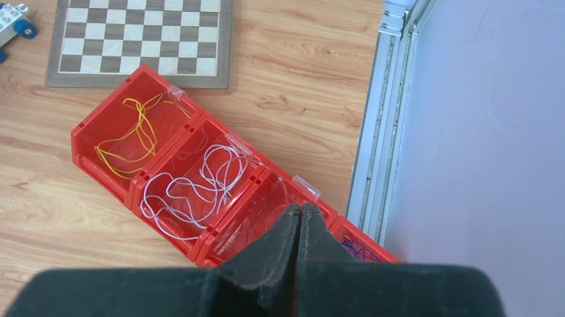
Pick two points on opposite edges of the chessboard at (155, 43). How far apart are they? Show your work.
Physical size ≈ 29.1 cm
Edge pixels: (52, 41), (230, 45)
Size in the image = √((230 - 52)² + (45 - 41)²) = 178 px
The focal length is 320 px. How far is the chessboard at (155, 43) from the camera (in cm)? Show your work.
Distance = focal length · physical size / size in the image = 320 · 29.1 / 178 = 52.3 cm
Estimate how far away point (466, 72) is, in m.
0.39
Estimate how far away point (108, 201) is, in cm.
49.5
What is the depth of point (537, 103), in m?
0.25
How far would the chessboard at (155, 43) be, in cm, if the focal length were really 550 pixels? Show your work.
Distance = focal length · physical size / size in the image = 550 · 29.1 / 178 = 89.9 cm
